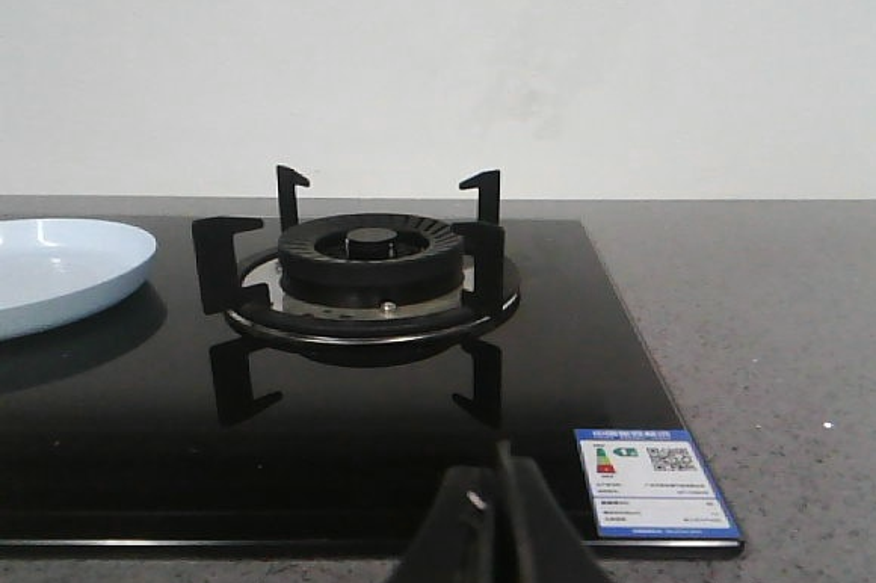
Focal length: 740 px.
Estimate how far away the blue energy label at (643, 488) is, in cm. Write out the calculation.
Real size ≈ 4.7 cm
Edge pixels: (586, 488), (719, 488)
Apparent size = 719 - 586 = 133 px
Depth = focal length * real size / apparent size = 740 * 4.7 / 133 = 26.2 cm
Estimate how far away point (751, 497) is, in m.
0.273
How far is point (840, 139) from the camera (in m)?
0.703
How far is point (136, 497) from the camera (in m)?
0.260
